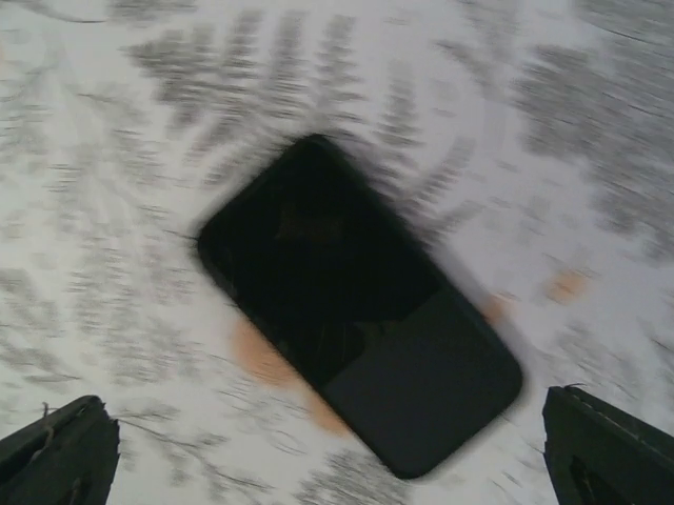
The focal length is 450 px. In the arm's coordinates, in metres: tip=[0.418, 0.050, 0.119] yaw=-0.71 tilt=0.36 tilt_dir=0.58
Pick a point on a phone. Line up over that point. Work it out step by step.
Phone: at (312, 255)
Going straight down, the gripper lands at: (310, 316)
Gap right in the image ≈ 0.001 m
Gap up in the image ≈ 0.025 m
Image right, in the arm's axes = (cos(yaw), sin(yaw)) = (cos(-0.71), sin(-0.71)) = (0.758, -0.652)
Image up, in the arm's axes = (-sin(yaw), cos(yaw)) = (0.652, 0.758)
Move = gap right × image right + gap up × image up = 0.001 × (0.758, -0.652) + 0.025 × (0.652, 0.758) = (0.017, 0.018) m
Target = tip + move = (0.418, 0.050) + (0.017, 0.018) = (0.435, 0.068) m
Length of the move = √(0.017² + 0.018²) = 0.025 m
Lined up before the move (within 0.02 m)? 0.025 ≥ 0.02, so no
